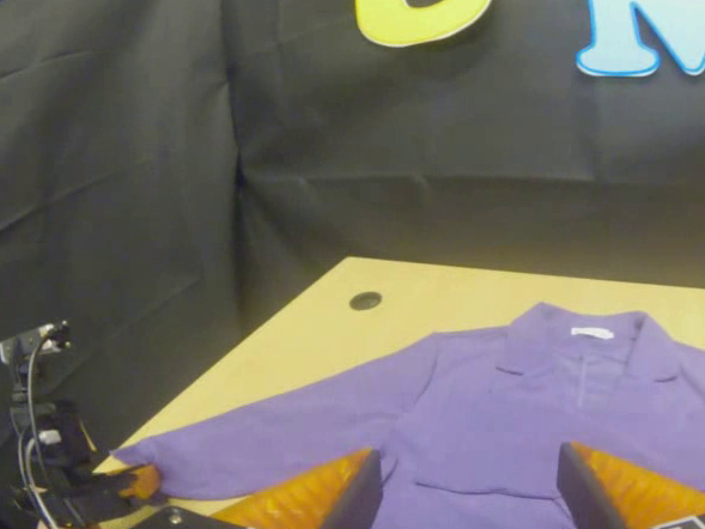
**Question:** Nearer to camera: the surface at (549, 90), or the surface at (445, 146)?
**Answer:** surface at (549, 90)

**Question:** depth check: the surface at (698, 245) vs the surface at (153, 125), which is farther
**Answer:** surface at (153, 125)

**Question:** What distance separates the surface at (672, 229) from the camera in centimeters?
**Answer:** 39.4

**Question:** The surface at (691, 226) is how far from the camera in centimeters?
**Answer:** 37.3

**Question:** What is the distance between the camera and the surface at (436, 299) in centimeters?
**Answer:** 56.5

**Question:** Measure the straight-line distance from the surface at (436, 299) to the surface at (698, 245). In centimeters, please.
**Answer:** 41.1

